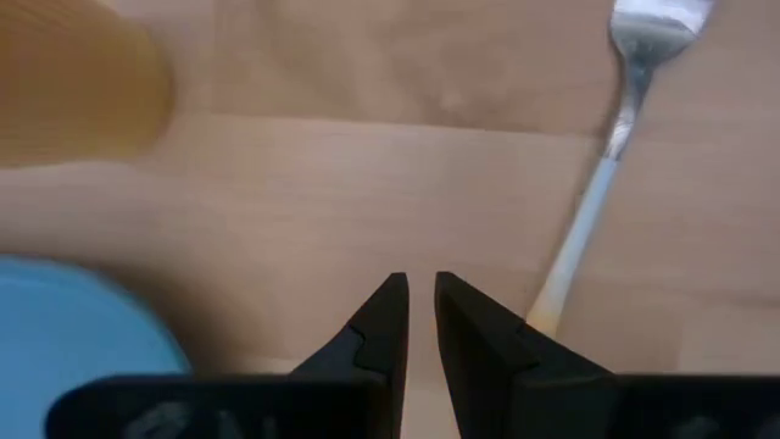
The fork at pixel [599, 183] is the target. How far do I shift sideways and vertically to align?
1) left: 5.7 centimetres and up: 2.2 centimetres
2) left: 5.7 centimetres and down: 2.2 centimetres
3) right: 5.7 centimetres and up: 2.2 centimetres
4) right: 5.7 centimetres and down: 2.2 centimetres
3
Along the tool's pointing axis, how far past the tip is the fork at pixel [599, 183]?
1) 2.7 centimetres
2) 0.6 centimetres
3) 1.3 centimetres
1
